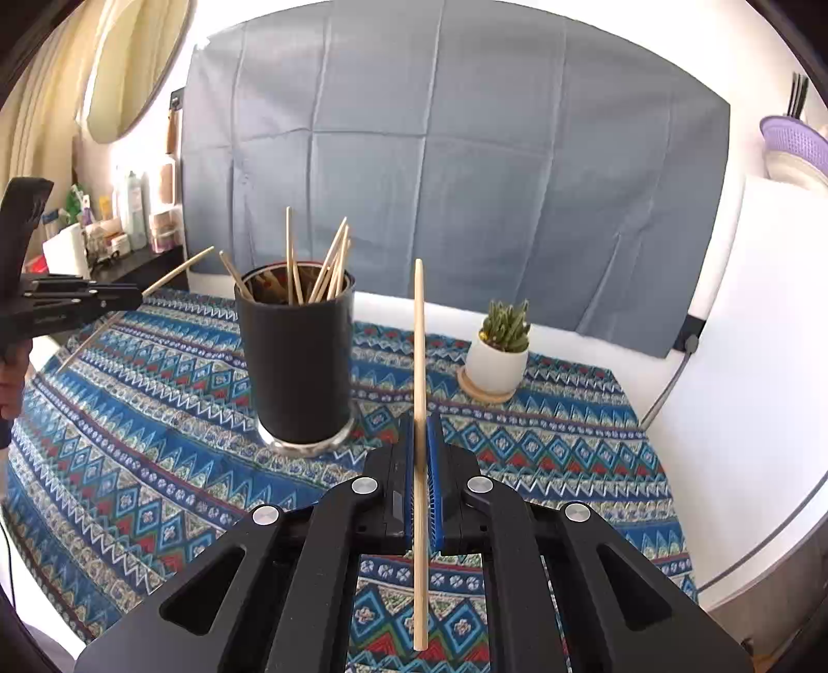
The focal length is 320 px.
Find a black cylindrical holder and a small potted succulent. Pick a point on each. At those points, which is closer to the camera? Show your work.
Black cylindrical holder: pixel (297, 349), depth: about 23.5 cm
Small potted succulent: pixel (496, 361), depth: about 37.1 cm
Depths: 23.5 < 37.1
Answer: black cylindrical holder
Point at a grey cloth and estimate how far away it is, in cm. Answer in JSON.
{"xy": [524, 150], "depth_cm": 42.3}
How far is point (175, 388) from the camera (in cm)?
33.0
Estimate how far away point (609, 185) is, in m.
0.417
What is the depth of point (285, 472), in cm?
27.1
